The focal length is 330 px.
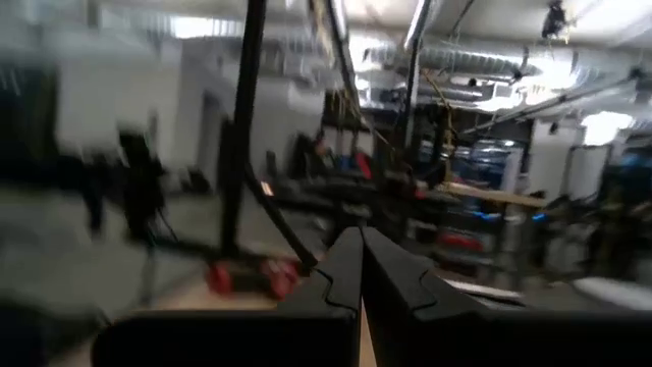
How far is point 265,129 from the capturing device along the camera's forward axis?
4.649 m

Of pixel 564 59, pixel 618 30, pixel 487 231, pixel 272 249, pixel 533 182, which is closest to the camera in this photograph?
pixel 272 249

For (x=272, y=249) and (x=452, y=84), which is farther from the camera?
(x=452, y=84)

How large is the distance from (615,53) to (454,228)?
3.028 metres

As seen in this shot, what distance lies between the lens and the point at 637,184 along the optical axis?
3633 mm

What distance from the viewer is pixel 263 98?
15.064 ft

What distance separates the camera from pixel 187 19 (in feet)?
11.491

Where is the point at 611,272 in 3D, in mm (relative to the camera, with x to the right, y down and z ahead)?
(3024, 935, 3509)

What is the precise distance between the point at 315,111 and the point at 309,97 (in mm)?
217

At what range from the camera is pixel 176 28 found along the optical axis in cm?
352.6

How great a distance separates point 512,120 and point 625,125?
1246 mm

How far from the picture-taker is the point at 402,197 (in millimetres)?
619

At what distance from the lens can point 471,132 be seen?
4775mm

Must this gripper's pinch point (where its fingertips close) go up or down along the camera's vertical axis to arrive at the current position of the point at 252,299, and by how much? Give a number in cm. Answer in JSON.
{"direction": "down", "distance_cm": 19.5}

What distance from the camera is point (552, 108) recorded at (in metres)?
4.485

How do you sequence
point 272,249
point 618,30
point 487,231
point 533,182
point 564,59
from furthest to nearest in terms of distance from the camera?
1. point 533,182
2. point 564,59
3. point 618,30
4. point 487,231
5. point 272,249

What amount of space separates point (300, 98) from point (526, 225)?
3262 mm

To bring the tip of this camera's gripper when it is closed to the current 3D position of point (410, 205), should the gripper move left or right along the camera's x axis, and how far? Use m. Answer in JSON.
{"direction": "right", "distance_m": 0.137}

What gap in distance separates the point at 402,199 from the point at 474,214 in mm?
3026

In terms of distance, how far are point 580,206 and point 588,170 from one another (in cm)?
72.7

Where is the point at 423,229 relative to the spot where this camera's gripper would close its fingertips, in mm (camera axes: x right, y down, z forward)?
(161, 63, 493)

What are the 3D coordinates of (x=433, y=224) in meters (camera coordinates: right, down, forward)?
(0.190, 0.072, 0.602)

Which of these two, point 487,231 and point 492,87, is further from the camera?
point 492,87

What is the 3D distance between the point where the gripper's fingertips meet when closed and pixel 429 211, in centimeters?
52.7

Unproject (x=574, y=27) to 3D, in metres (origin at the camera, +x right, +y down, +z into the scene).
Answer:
(2.675, -1.727, 3.580)

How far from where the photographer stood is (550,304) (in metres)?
2.858

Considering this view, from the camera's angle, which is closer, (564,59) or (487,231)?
(487,231)
